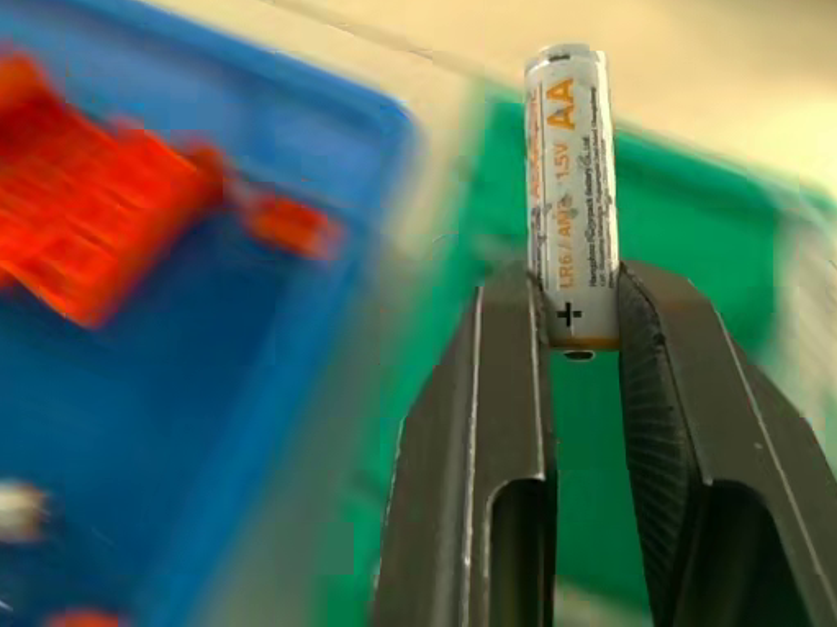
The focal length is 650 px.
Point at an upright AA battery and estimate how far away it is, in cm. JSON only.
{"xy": [567, 192], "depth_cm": 9.8}
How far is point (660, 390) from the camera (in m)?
0.07
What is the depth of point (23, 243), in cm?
19.2
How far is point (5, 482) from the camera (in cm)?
17.6
